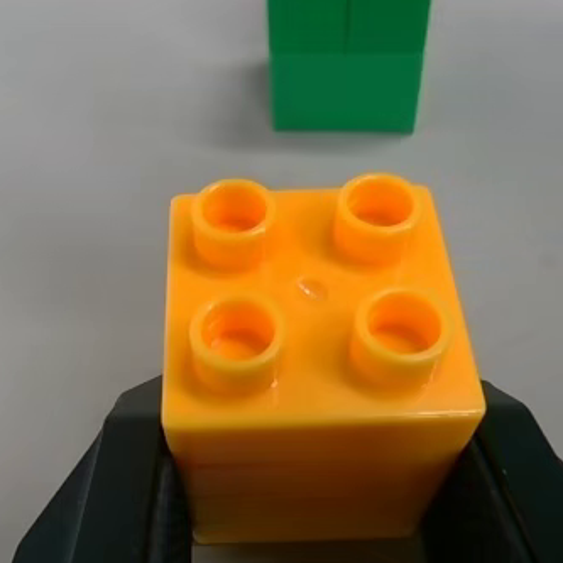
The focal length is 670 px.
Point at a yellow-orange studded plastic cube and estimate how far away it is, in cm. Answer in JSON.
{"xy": [323, 393], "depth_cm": 7.0}
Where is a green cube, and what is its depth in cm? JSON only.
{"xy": [323, 92], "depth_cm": 13.5}
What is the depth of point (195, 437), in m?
0.07
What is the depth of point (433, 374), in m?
0.07
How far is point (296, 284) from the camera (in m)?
0.08
